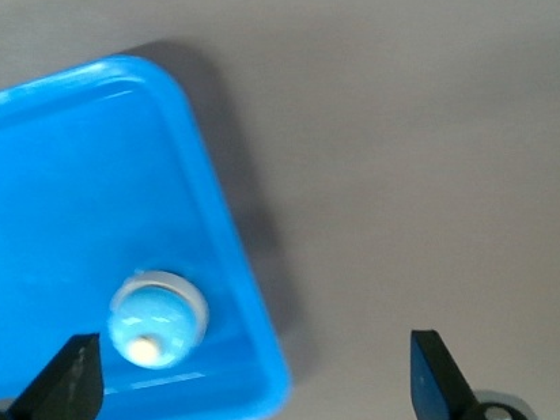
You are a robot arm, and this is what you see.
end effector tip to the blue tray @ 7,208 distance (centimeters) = 26.3
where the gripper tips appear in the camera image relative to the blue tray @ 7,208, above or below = below
